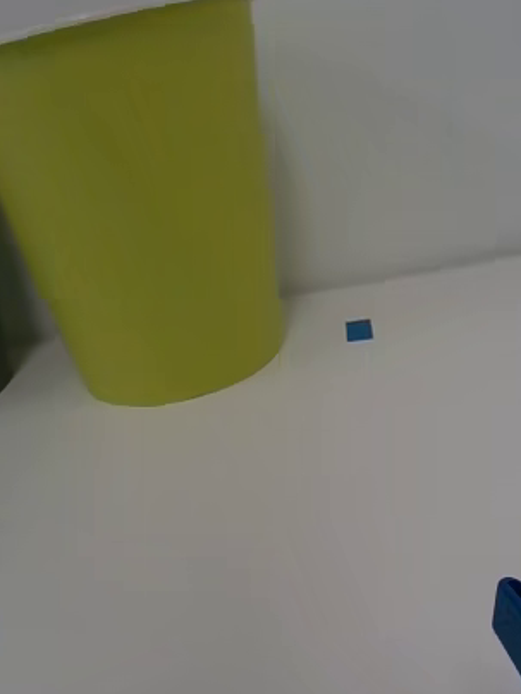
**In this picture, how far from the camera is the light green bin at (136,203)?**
around 15.9 in

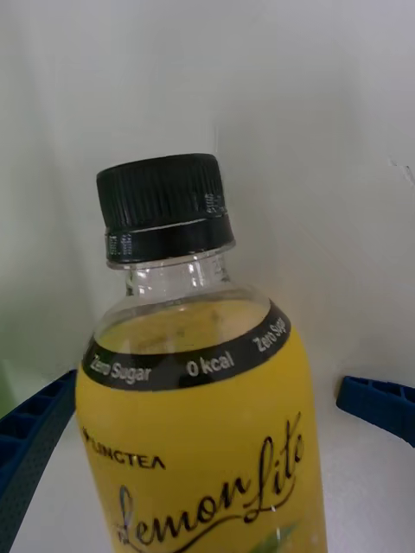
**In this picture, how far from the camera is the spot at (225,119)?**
around 4.2 in

